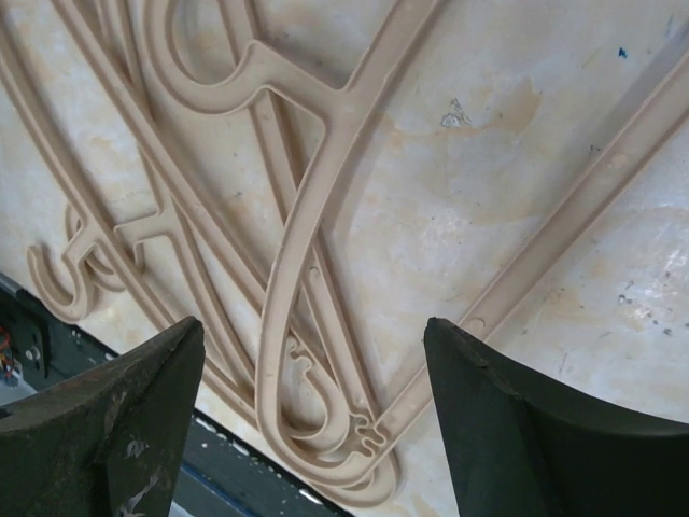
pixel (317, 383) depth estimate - 28.0 centimetres.
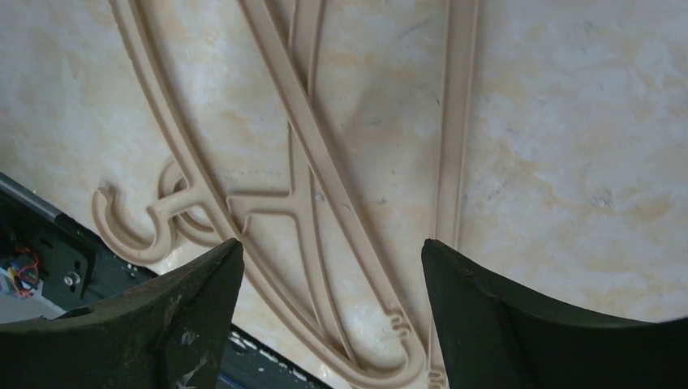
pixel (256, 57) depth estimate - 21.7 centimetres.
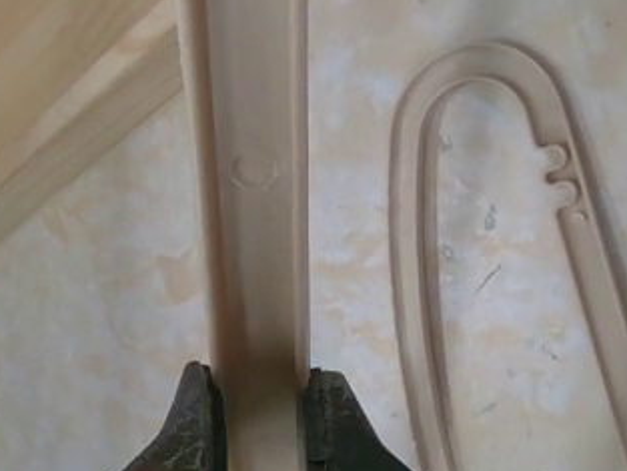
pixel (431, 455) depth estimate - 38.9 centimetres.
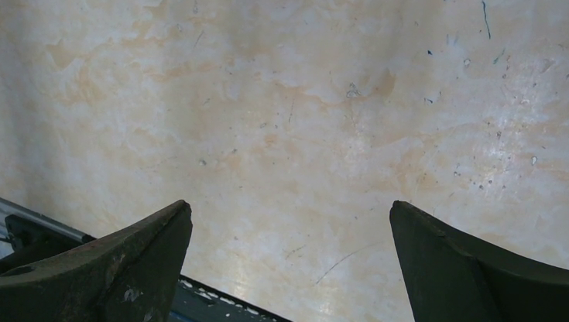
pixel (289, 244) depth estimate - 34.0 centimetres.
